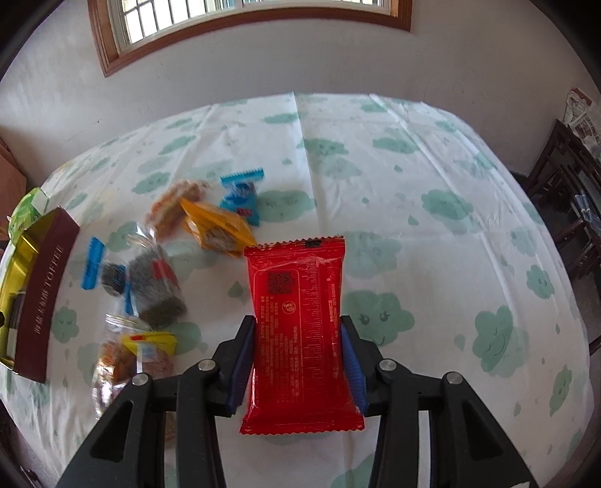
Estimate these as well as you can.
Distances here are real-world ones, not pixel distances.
1. Q: distance between pixel column 372, row 72 and pixel column 289, row 411? Roughly is fine.
Measured in 3D, the distance from pixel column 372, row 72 to pixel column 289, row 411 is 49 inches.
2. distance from camera to pixel column 372, row 72? Roughly is fine.
Looking through the camera, pixel column 372, row 72 is about 31 inches away.
3. what depth is pixel column 459, row 278 at
Roughly is fine.
Pixel column 459, row 278 lies at roughly 7 inches from the camera.
4. Is the camera closer to pixel column 268, row 104 than to pixel column 228, row 303? Write 1 for yes and 0 for no.
0
5. Ranking pixel column 353, row 252 and pixel column 289, row 411 by distance from the camera, which comes out farther?
Of pixel column 353, row 252 and pixel column 289, row 411, the camera is farther from pixel column 353, row 252.
